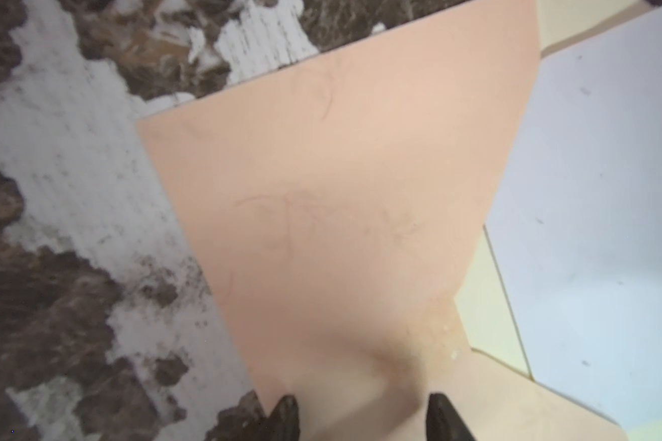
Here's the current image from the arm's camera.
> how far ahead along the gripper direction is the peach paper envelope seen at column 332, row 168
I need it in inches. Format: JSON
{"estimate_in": 1}
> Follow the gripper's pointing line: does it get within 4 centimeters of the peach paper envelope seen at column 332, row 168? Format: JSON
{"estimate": false}
